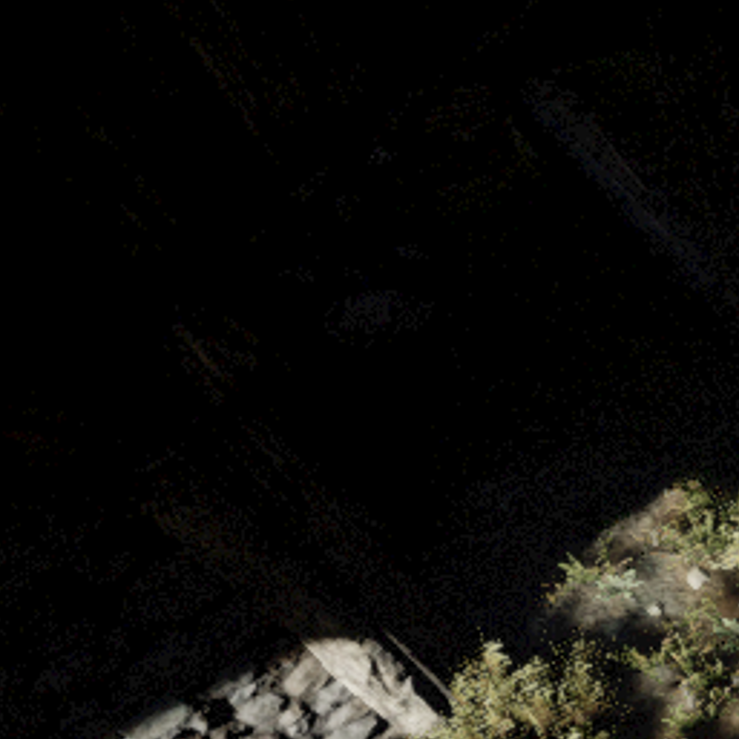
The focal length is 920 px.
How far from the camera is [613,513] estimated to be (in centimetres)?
439

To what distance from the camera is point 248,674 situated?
3.44 metres

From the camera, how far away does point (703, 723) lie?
3397mm

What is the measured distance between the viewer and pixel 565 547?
4.51 m

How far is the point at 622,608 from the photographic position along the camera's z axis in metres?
4.04

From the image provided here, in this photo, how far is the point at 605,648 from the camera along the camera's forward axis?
154 inches

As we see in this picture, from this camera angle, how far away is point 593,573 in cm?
428

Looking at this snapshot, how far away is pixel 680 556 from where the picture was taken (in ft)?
13.1
